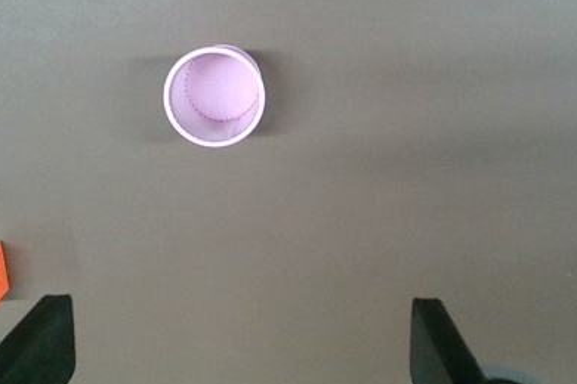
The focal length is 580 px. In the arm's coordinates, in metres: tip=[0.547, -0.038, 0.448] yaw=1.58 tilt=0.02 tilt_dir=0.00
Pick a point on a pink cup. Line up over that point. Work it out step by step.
Pink cup: pixel (213, 89)
Spot straight below the gripper: (270, 129)
Gap right in the image ≈ -0.057 m
Gap up in the image ≈ 0.046 m
Image right, in the arm's axes = (cos(yaw), sin(yaw)) = (cos(1.58), sin(1.58)) = (-0.009, 1.000)
Image up, in the arm's axes = (-sin(yaw), cos(yaw)) = (-1.000, -0.009)
Move = gap right × image right + gap up × image up = -0.057 × (-0.009, 1.000) + 0.046 × (-1.000, -0.009) = (-0.045, -0.057) m
Target = tip + move = (0.547, -0.038) + (-0.045, -0.057) = (0.502, -0.095) m
Distance to move = √((-0.045)² + (-0.057)²) = 0.073 m
Lined up to begin with (within 0.02 m)? 0.073 ≥ 0.02, so no
